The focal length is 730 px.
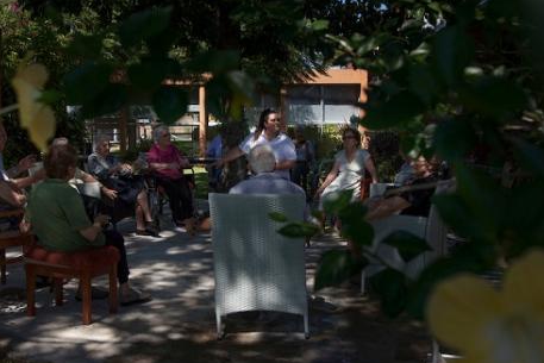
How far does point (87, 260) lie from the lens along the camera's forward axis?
455 centimetres

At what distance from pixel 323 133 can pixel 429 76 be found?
19928 mm

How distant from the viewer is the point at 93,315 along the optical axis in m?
4.80

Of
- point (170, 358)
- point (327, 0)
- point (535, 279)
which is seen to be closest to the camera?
point (535, 279)

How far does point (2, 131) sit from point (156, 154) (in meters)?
2.83

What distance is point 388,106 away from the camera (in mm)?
690

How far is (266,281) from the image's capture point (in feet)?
14.2

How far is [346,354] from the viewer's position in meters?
4.15

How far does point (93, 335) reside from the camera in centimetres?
438

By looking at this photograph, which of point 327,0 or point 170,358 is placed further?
point 327,0

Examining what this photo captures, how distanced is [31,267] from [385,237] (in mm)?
4285

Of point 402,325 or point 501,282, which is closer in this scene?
point 501,282

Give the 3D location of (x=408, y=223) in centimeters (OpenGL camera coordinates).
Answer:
(79, -24, -429)

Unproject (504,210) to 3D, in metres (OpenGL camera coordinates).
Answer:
(0.15, -0.02, -0.49)

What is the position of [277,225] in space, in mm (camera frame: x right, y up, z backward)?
(33, -253, -4218)

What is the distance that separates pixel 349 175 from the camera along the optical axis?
276 inches

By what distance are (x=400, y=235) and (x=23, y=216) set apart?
550 centimetres

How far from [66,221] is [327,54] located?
338cm

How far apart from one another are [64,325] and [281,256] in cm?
147

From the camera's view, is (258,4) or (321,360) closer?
(258,4)

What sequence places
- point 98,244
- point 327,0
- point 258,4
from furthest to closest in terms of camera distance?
point 327,0 → point 98,244 → point 258,4

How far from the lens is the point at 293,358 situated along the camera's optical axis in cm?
405

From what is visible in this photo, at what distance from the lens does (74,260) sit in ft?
14.9
